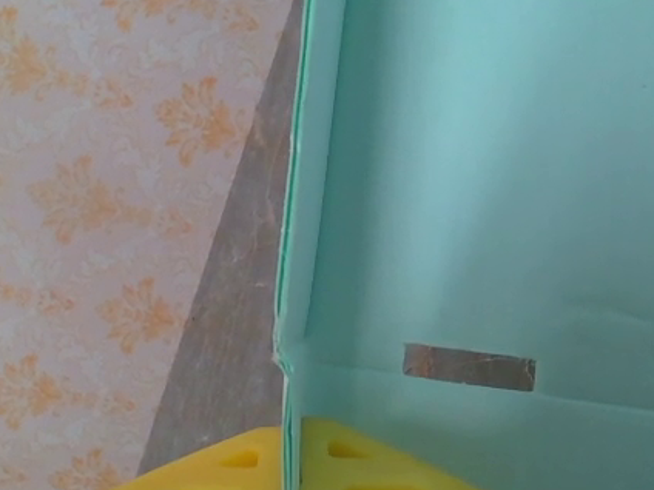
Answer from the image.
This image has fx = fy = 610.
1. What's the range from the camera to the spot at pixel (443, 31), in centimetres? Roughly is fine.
Estimated at 12 centimetres.
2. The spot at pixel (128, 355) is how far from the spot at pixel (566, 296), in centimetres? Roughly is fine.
37 centimetres
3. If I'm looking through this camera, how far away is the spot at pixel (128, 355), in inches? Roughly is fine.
I'd estimate 17 inches.
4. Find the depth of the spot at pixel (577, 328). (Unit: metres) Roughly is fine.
Close to 0.11 metres.
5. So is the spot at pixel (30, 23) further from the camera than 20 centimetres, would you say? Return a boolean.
true
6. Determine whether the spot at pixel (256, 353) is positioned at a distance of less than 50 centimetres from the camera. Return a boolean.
true
